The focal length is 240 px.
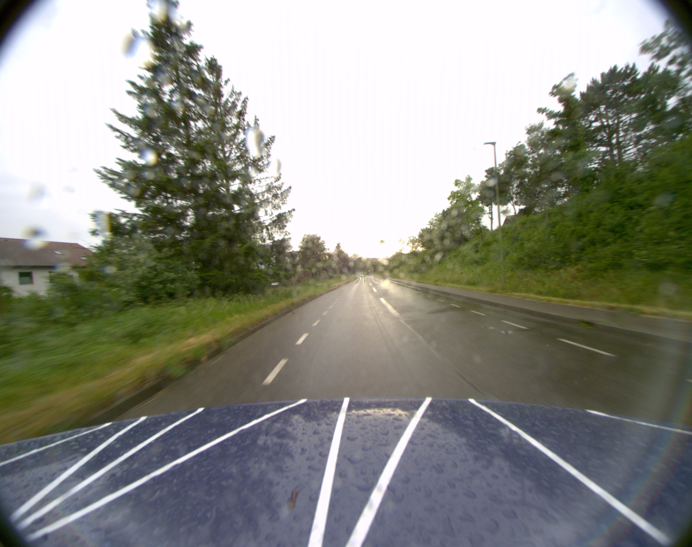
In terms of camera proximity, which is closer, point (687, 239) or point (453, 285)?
point (687, 239)

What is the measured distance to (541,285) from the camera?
11.9m

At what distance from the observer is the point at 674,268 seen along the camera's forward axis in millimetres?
7791

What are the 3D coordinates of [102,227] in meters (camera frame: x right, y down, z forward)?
(-10.51, -2.09, 10.44)

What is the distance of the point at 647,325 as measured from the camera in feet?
19.2

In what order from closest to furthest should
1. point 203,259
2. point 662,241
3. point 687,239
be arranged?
point 687,239, point 662,241, point 203,259

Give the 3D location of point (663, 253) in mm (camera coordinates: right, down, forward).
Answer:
(9411, -688, 7236)

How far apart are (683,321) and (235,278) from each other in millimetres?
14369

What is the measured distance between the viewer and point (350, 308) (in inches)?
456

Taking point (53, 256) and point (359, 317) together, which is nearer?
point (359, 317)

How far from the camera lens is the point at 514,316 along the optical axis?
349 inches

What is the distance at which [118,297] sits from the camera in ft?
27.5

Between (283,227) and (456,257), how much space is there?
81.2 feet

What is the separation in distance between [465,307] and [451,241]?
29.4 meters

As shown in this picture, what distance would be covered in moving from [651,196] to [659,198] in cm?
37

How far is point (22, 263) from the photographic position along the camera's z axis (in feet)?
77.0

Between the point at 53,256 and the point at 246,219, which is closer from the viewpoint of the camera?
the point at 246,219

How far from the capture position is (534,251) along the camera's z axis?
13891 millimetres

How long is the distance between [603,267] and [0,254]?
45.3m

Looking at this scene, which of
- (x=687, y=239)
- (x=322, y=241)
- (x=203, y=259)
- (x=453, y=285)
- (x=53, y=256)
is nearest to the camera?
(x=687, y=239)

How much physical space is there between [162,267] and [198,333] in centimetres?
530

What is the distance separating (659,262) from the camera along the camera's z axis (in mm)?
8050

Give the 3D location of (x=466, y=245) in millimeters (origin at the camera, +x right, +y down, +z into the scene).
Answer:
(15587, -3968, 31820)
